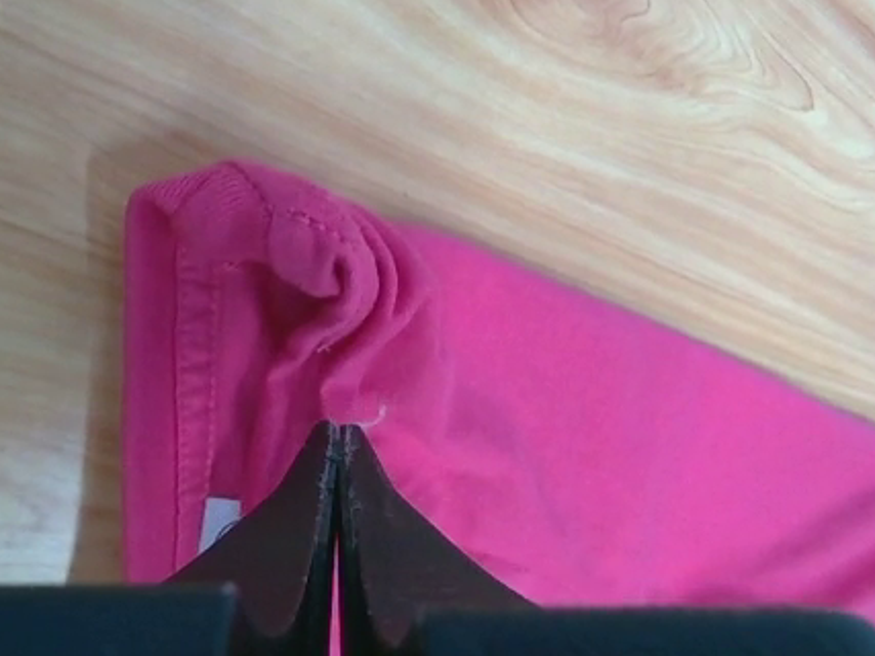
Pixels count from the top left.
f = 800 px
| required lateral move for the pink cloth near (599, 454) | Right |
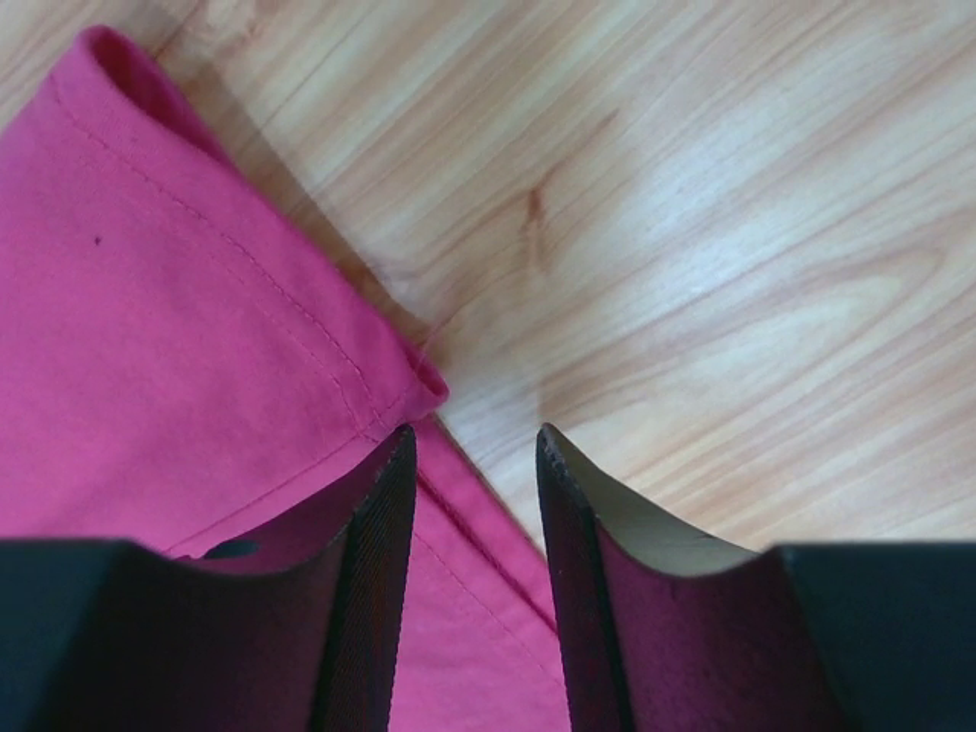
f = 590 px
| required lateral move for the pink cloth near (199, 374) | Left |
